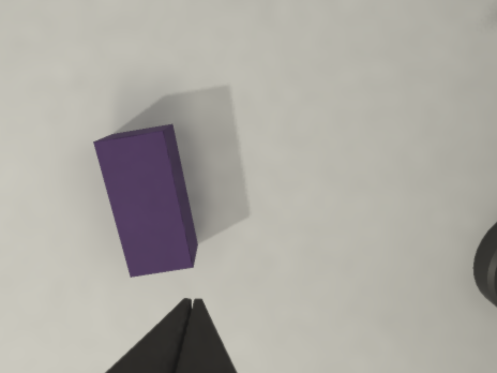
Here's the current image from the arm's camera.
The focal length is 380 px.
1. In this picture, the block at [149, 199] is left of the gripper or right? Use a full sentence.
Measured against the claw, the block at [149, 199] lies left.
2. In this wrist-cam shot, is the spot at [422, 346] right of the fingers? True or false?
True
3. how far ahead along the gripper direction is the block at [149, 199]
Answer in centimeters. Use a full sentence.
In the gripper's forward direction, the gap from the tips to the block at [149, 199] measures 11.5 cm.
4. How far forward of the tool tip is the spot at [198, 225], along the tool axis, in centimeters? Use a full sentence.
Moving straight along its axis, the tool tip reaches the level of the spot at [198, 225] after 15.5 cm.
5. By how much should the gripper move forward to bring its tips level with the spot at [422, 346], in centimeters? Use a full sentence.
Projected onto the approach axis, the distance from the fingertips to the spot at [422, 346] comes to 15.9 cm.
